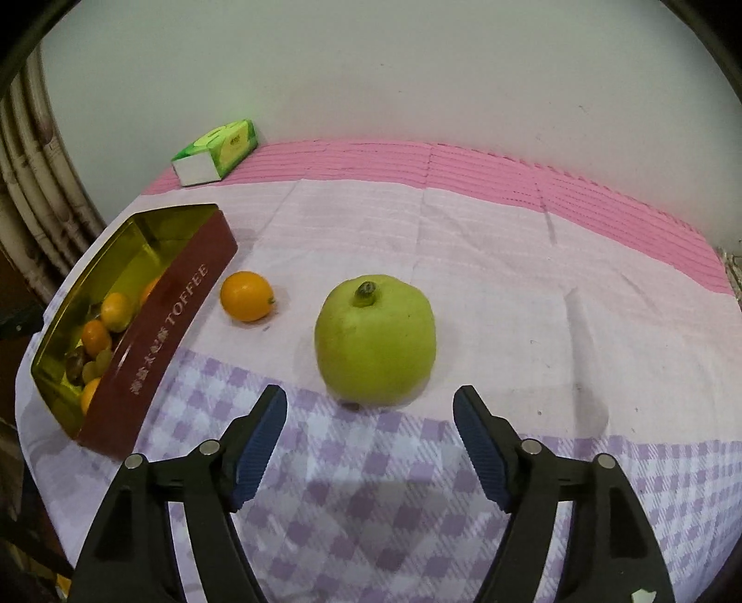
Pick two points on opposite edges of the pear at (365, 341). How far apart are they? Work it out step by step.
Physical size ≈ 5.8 cm
Edge pixels: (314, 344), (435, 338)
Size in the image = √((435 − 314)² + (344 − 338)²) = 121 px
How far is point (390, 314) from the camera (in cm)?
12.2
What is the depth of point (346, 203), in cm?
27.7
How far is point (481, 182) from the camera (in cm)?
29.7
